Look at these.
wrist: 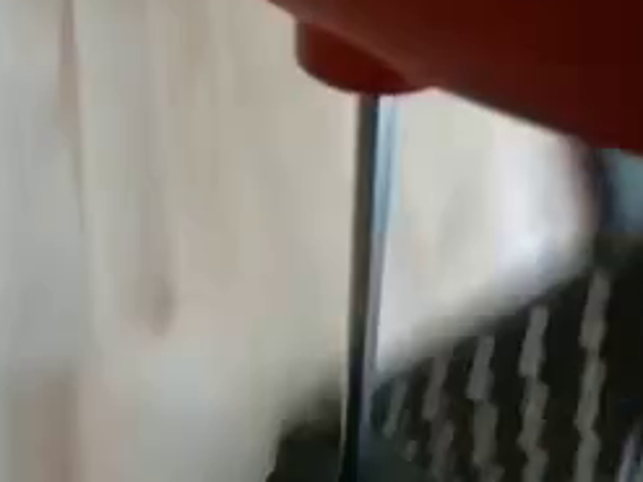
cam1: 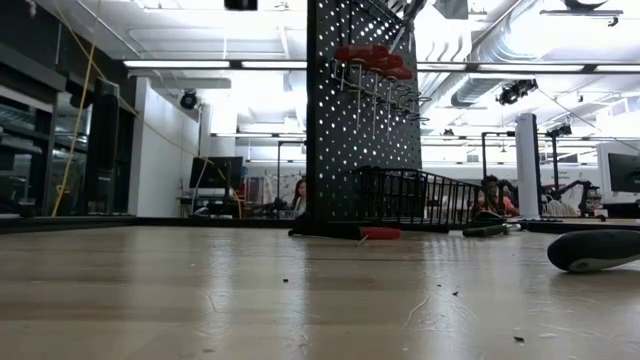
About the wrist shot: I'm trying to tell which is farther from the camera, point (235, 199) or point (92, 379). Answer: point (235, 199)
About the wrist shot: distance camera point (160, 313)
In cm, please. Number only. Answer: 41.7
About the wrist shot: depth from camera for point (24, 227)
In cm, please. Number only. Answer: 40.2
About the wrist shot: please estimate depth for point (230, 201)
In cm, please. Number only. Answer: 46.8
